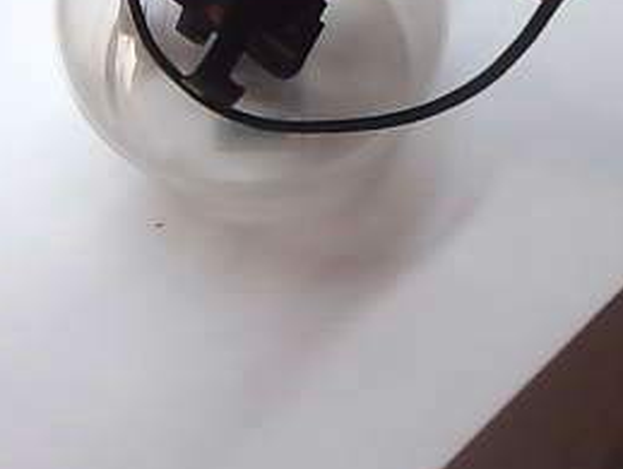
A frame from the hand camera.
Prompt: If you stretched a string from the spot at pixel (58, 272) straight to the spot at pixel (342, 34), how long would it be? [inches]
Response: 6.5 inches

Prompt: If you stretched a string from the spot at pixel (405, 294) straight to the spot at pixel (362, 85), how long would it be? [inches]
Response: 3.8 inches

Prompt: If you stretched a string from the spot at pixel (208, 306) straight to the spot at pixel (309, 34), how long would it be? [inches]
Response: 5.7 inches

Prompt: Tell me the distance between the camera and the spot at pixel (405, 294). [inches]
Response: 18.6 inches

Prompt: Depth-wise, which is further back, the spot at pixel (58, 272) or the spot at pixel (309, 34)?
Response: the spot at pixel (58, 272)

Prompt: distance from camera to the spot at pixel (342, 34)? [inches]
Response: 19.4 inches

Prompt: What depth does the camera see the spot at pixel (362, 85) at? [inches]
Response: 19.3 inches

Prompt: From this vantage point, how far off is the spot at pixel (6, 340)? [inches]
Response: 18.4 inches

